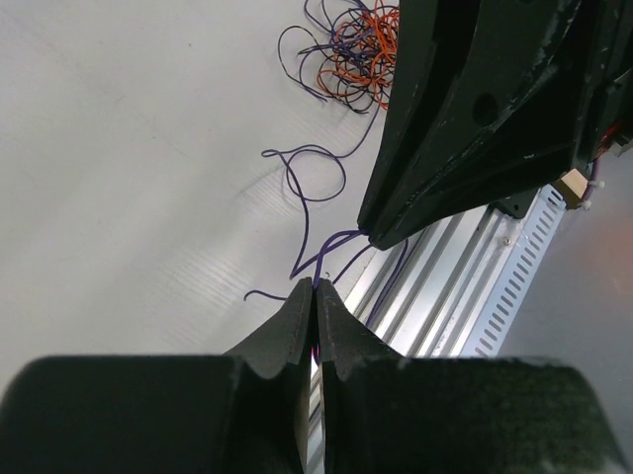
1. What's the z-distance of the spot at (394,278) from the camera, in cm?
38.1 cm
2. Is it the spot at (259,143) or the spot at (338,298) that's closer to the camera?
The spot at (338,298)
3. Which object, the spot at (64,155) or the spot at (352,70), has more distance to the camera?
The spot at (352,70)
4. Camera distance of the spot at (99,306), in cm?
30.3 cm
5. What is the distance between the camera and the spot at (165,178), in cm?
33.4 cm
